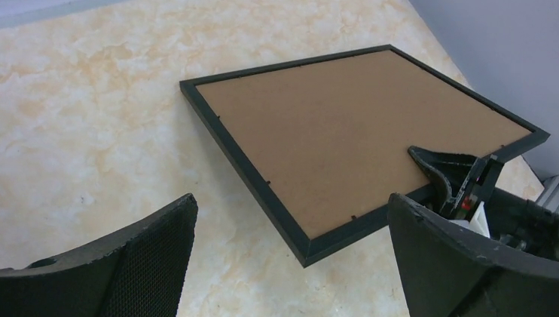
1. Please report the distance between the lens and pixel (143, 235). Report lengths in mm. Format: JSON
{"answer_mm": 97}
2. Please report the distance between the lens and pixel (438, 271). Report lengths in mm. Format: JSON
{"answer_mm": 95}
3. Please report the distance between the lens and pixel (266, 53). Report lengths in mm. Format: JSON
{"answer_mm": 570}
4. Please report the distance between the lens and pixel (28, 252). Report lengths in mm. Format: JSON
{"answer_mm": 374}
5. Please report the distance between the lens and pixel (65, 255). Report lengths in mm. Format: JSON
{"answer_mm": 82}
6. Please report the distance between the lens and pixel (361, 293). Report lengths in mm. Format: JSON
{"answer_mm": 486}
